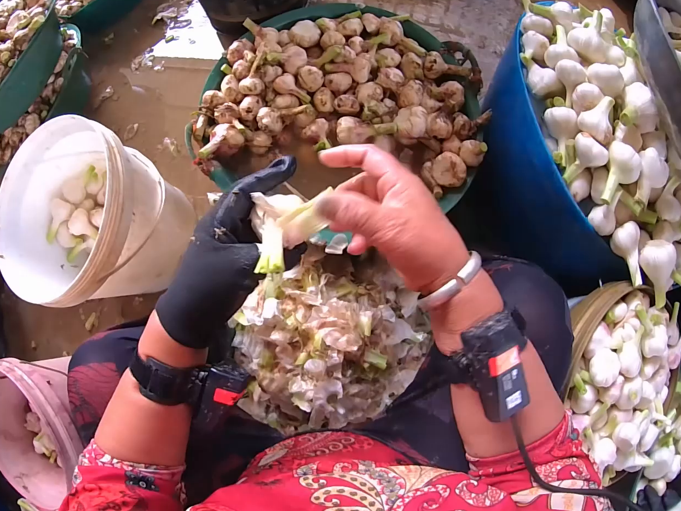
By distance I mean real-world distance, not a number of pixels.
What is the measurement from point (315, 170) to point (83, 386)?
49.6cm

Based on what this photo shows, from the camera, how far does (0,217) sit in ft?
1.185

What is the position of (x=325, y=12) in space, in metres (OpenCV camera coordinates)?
(-0.015, -0.535, 0.602)

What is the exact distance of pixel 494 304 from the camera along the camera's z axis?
0.737 feet

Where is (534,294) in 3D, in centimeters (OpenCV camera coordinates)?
(18.6, 3.8, 28.1)

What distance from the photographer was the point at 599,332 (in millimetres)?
324

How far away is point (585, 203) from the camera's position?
1.293 feet

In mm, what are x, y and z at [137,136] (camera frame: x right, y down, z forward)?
(-558, -332, 770)

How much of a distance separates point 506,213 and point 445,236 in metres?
0.416

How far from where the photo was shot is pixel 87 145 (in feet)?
1.547

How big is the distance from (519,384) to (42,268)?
73.9 cm

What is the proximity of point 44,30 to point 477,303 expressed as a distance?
1054 millimetres

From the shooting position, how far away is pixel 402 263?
0.226m

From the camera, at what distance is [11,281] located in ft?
1.125

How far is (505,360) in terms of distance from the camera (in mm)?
181

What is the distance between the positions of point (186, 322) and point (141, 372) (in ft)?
0.211

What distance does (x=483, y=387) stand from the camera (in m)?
0.191
